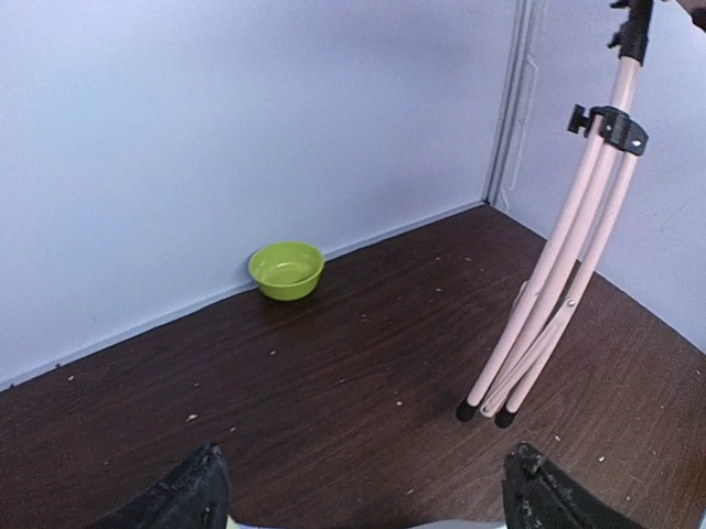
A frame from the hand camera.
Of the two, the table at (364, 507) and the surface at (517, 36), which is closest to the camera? Looks like the table at (364, 507).
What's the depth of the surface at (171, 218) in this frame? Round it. 47 centimeters or so.
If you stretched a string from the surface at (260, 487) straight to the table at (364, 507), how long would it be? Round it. About 11 centimeters apart.
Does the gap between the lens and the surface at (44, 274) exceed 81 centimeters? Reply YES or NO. NO
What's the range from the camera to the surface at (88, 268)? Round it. About 42 centimeters.
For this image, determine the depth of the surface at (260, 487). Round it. Around 34 centimeters.
